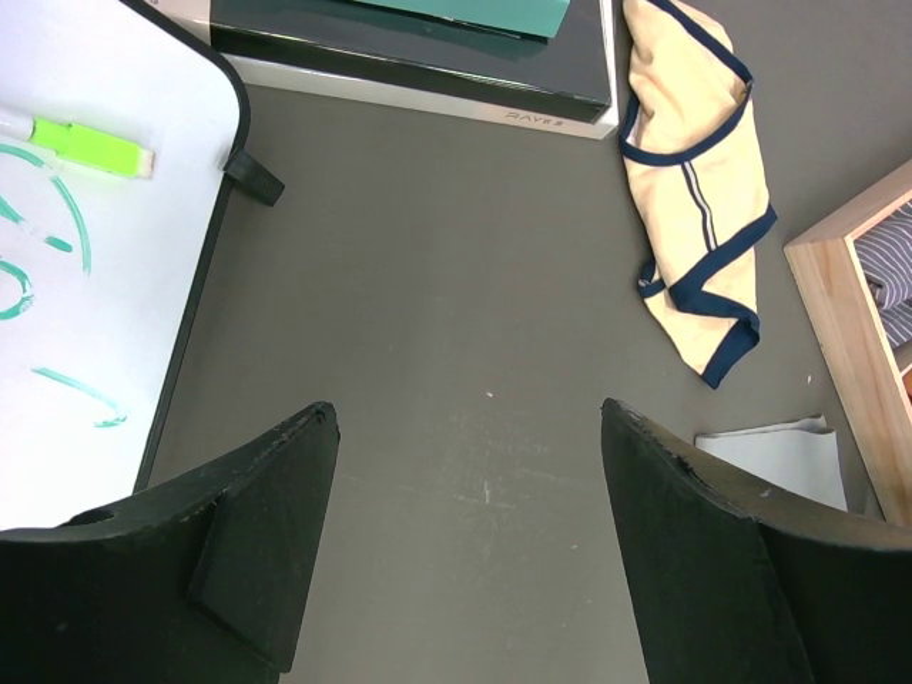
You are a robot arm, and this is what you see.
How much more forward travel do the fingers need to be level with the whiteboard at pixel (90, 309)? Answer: 0.072 metres
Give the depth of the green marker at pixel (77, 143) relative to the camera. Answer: 0.202 metres
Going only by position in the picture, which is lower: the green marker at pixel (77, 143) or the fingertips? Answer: the fingertips
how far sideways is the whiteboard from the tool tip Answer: left by 0.154 metres
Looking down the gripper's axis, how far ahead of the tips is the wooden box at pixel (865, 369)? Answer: 0.175 metres
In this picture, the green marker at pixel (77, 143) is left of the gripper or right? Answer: left
